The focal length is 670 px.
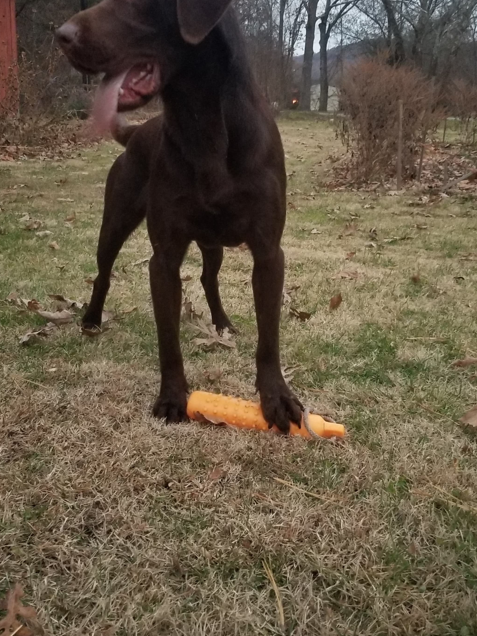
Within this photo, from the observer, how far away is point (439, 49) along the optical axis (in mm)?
26491

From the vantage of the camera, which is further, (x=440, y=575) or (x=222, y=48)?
(x=222, y=48)

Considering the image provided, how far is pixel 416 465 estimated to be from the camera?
7.36 ft

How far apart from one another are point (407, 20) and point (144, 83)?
94.5 ft

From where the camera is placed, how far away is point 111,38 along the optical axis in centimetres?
216

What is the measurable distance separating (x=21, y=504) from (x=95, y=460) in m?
0.30

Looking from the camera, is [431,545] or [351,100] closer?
[431,545]

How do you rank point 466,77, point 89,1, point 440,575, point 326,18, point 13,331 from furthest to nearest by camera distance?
point 326,18
point 89,1
point 466,77
point 13,331
point 440,575

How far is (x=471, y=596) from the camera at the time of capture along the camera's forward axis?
1643 mm

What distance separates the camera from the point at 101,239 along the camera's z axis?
10.7 ft

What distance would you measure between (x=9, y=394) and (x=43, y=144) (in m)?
11.2

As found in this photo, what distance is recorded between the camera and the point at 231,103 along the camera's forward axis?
2320 millimetres

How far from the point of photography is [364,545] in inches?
71.9

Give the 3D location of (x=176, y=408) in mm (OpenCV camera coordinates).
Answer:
(-233, 334, 2516)

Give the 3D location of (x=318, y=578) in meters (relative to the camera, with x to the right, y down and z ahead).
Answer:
(0.20, 0.64, 1.72)

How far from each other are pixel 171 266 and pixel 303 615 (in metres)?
1.31

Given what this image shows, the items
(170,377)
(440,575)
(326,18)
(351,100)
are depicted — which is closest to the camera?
(440,575)

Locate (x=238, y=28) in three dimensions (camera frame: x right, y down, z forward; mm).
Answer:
(1, -1049, 2347)

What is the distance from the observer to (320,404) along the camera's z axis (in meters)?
2.71

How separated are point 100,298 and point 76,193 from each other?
203 inches

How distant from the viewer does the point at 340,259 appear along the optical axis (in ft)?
17.3

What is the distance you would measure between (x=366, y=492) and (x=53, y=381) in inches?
54.6

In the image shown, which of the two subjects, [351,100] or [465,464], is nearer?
[465,464]
